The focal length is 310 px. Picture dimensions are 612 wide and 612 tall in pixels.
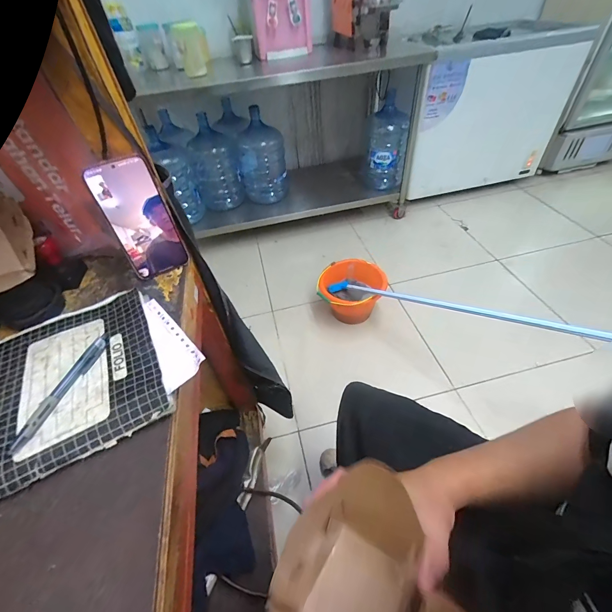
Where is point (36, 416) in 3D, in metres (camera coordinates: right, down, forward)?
(-0.263, 0.108, 0.302)

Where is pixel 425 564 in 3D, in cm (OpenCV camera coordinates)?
(10.2, 22.2, 26.5)

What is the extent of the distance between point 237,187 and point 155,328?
1.543 meters

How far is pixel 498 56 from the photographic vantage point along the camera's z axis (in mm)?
1415

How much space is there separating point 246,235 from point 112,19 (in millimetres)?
1013

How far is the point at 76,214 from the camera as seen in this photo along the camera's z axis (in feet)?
1.489

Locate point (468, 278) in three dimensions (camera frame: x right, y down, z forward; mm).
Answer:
(854, -144, 1621)

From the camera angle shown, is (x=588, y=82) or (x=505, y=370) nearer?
(x=505, y=370)

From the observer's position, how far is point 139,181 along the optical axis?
400mm

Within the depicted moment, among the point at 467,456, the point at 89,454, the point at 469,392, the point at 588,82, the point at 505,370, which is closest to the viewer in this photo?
the point at 89,454

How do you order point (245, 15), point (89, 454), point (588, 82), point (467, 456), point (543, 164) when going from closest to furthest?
point (89, 454), point (467, 456), point (245, 15), point (588, 82), point (543, 164)

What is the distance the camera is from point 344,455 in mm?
560

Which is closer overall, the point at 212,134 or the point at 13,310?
the point at 13,310

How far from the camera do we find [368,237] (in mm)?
1892

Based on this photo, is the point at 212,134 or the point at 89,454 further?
the point at 212,134

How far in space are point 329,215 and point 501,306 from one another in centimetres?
108.1

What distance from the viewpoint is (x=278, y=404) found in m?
0.928

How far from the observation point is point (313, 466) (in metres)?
1.043

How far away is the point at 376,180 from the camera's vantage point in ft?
6.034

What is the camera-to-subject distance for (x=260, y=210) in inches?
73.44

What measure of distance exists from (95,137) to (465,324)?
1.335 m

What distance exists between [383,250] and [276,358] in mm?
1003

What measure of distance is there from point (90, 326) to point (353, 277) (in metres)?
1.184
